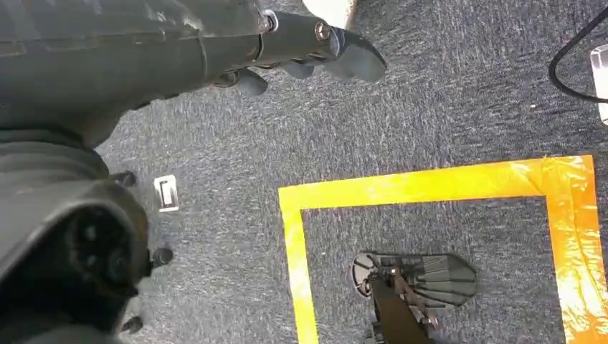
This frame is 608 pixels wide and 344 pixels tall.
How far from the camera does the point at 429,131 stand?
1.817 ft

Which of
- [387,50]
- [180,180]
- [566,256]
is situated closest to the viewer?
[566,256]

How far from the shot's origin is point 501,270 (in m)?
0.503

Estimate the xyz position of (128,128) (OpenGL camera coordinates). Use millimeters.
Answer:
(-660, 164, -1115)

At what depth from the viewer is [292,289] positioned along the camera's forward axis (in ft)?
2.501

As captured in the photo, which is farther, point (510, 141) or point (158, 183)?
point (158, 183)

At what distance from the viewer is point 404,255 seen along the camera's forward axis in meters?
0.590

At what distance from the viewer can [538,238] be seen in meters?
0.473

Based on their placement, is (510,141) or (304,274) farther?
(304,274)

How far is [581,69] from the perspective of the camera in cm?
43.7

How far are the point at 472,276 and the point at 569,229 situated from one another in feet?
0.519

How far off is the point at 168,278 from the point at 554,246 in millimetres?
1079

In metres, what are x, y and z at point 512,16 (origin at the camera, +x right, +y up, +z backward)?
(0.318, 0.246, -0.476)

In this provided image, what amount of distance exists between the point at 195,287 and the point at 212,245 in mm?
183

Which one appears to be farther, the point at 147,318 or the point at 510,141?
the point at 147,318

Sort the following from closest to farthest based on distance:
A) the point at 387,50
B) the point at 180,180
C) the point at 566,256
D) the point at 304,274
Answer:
the point at 566,256 → the point at 387,50 → the point at 304,274 → the point at 180,180

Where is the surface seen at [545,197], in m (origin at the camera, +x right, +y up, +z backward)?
(0.363, -0.037, -0.465)

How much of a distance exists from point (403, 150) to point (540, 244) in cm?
26.1

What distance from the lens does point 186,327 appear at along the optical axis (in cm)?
103.4

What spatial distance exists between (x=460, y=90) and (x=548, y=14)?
0.153 meters

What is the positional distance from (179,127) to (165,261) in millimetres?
461

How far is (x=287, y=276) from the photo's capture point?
0.766 meters

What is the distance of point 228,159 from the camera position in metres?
0.842
